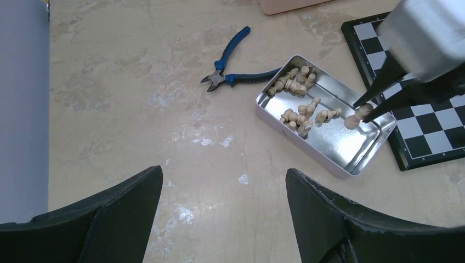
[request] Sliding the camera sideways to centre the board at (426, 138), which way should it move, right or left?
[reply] Right.
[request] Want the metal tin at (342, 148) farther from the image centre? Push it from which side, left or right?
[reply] Left.
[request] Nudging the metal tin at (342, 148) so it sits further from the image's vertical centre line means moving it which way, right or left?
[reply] Right.
